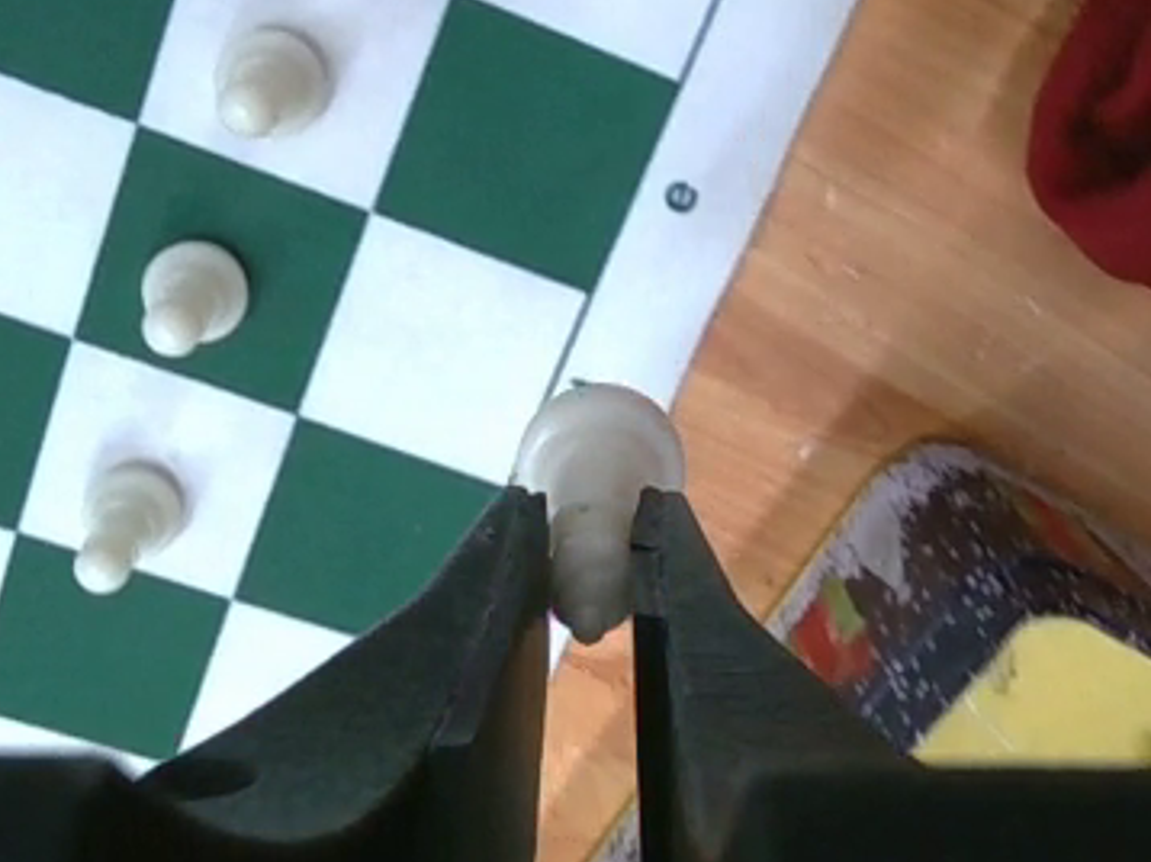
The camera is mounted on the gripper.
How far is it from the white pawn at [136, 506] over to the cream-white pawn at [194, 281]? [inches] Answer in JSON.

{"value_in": 1.6}

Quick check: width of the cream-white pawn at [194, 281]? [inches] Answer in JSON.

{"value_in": 0.6}

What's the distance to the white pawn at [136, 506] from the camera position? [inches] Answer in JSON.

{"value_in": 8.9}

